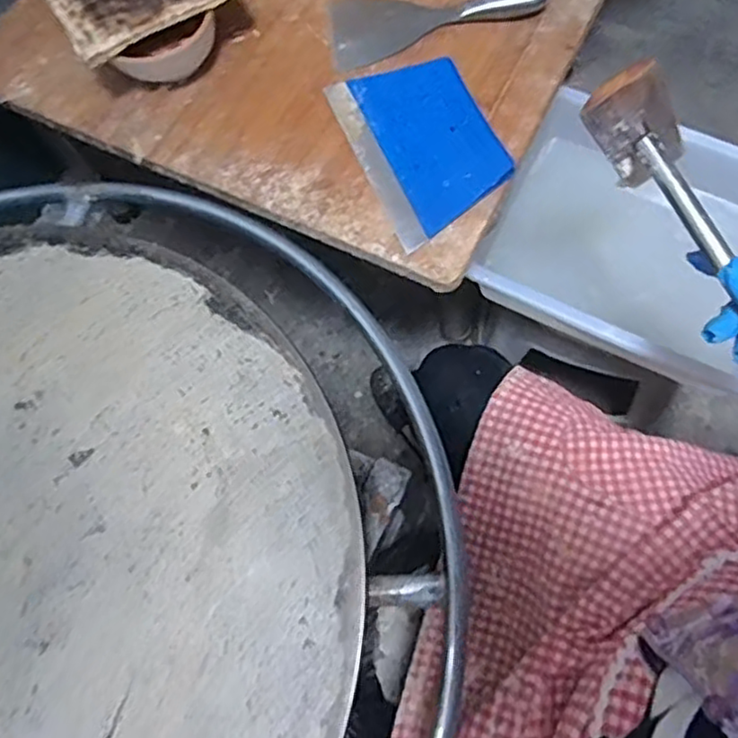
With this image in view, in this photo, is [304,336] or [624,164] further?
[304,336]

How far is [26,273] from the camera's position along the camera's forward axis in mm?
586

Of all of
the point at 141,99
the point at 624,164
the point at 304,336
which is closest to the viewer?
the point at 624,164

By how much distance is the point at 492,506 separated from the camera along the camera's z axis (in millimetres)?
597

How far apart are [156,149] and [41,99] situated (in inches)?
5.32

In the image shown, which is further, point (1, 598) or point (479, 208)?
point (479, 208)

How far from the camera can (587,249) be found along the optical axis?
0.78m

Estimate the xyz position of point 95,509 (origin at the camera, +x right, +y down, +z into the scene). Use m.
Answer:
(-0.198, 0.100, 0.523)

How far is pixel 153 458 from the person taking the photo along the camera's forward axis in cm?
53.0

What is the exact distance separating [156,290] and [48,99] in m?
0.26

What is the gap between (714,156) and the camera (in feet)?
2.38

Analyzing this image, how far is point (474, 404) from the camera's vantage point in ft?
2.01

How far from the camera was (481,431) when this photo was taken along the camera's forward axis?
60.2cm

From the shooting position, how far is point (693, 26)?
1.27 m

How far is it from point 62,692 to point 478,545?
32.6cm

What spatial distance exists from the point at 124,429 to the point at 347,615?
0.714ft

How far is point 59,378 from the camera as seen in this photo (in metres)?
0.56

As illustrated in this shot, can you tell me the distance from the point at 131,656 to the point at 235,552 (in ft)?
0.30

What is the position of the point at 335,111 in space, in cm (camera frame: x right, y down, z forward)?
(-3.1, -24.6, 62.4)

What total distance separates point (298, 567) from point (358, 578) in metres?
0.04

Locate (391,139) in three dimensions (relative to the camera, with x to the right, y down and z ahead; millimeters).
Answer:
(22, -215, 608)

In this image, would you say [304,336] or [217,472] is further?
[304,336]

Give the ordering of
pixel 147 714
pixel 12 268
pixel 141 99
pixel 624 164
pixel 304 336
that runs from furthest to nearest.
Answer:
pixel 304 336
pixel 141 99
pixel 12 268
pixel 624 164
pixel 147 714
